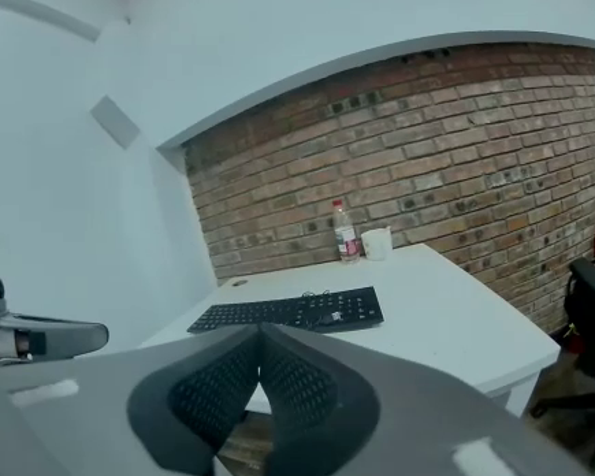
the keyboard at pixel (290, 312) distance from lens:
0.439 m.
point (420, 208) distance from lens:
0.707 m.
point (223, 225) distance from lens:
0.877 m.
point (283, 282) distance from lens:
0.709 m.
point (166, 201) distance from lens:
0.747 m.
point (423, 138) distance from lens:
0.659 m.
